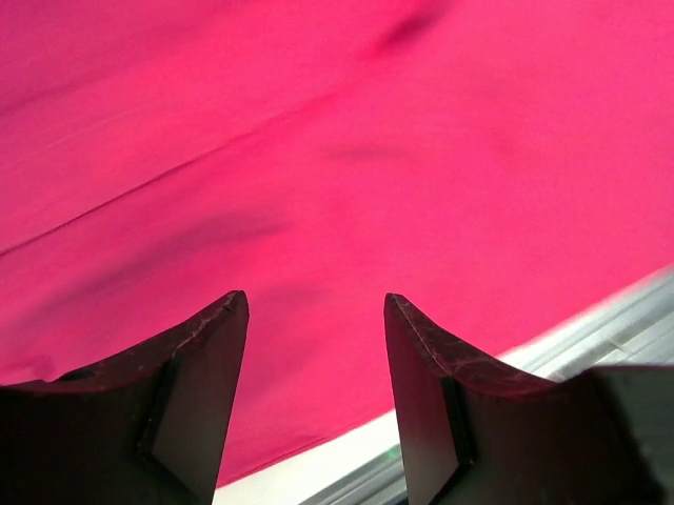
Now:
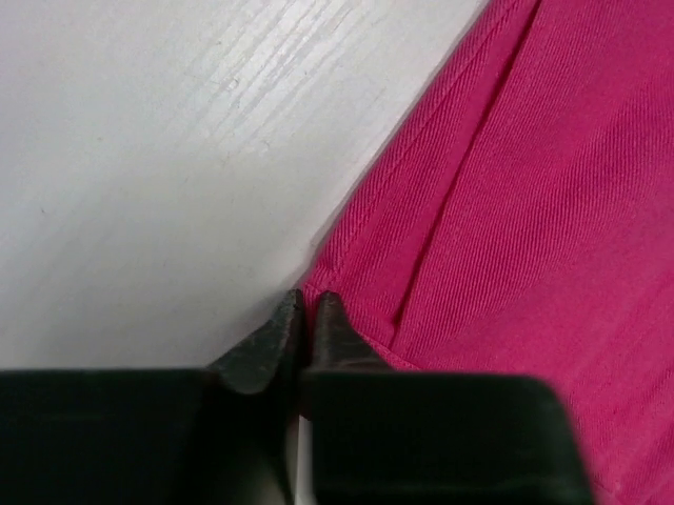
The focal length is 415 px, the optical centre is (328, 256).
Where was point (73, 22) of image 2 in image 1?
out of view
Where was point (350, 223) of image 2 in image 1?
out of view
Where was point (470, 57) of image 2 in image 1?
out of view
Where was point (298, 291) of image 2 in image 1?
on the gripper
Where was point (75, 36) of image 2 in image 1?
out of view
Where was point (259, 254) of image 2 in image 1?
out of view
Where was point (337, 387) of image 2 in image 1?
on the gripper
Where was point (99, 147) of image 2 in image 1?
out of view
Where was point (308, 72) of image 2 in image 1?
out of view
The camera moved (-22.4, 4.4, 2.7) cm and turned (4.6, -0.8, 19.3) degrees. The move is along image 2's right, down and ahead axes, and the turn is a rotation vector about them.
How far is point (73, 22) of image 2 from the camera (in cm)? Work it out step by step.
Match in image 1: out of view, so can't triangulate
Depth ≈ 11.8 cm
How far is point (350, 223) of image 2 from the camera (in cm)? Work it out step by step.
Match in image 1: out of view, so can't triangulate
Depth ≈ 14.8 cm
